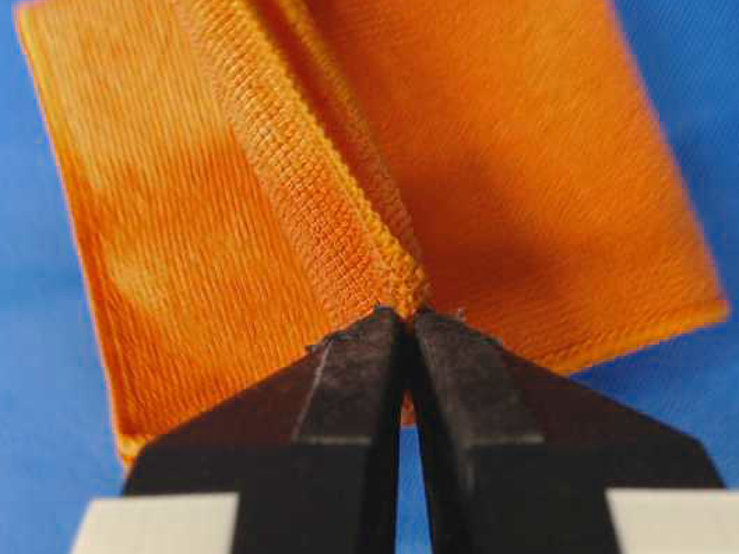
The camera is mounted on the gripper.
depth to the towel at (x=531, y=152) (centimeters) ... 22.6
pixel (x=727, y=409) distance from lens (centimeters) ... 22.6
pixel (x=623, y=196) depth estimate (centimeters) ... 22.1
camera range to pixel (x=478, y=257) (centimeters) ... 21.9
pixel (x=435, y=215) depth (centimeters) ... 22.4
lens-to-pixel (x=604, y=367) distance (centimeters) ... 23.0
